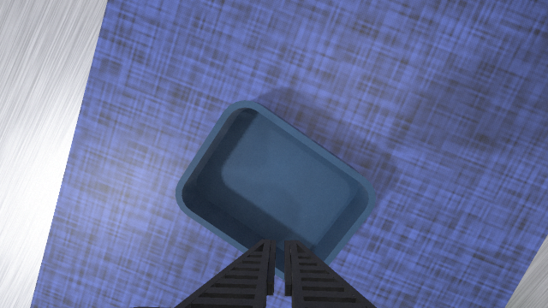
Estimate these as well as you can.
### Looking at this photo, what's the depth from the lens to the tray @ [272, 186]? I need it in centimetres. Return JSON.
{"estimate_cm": 21.0}

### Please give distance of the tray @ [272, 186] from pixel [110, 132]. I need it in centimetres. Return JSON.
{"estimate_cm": 13.4}

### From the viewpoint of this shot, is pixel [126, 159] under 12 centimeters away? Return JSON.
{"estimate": false}

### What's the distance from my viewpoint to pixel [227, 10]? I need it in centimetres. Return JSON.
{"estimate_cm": 19.6}

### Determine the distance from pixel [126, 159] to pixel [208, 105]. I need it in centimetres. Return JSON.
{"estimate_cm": 8.0}

